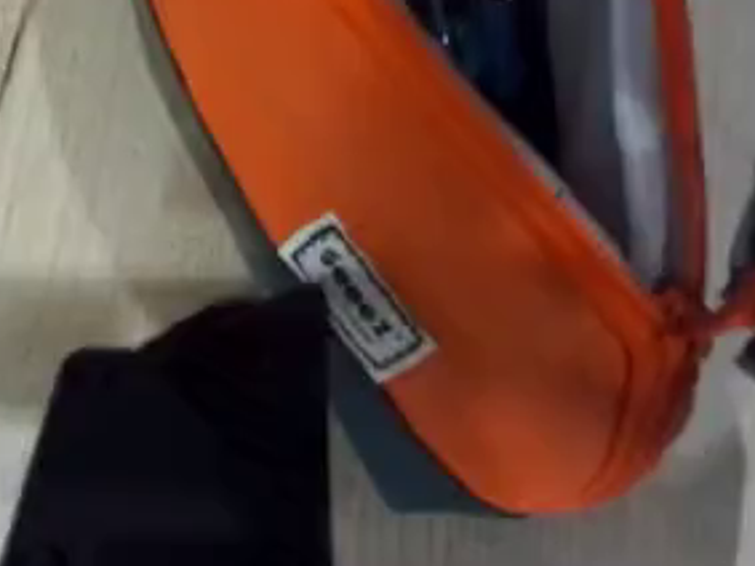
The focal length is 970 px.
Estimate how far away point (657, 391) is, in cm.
17.0
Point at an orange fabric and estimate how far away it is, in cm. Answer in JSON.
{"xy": [545, 399], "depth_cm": 18.5}
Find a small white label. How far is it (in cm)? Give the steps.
Pixel: (374, 324)
Opposite edges: (301, 230), (408, 366)
Span in the image = sqrt((408 - 301)^2 + (366 - 230)^2) = 173 px
True span: about 3.7 cm
Depth = focal length * true span / span in the image = 970 * 3.7 / 173 = 20.7 cm
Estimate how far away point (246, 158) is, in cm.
22.0
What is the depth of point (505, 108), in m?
0.23
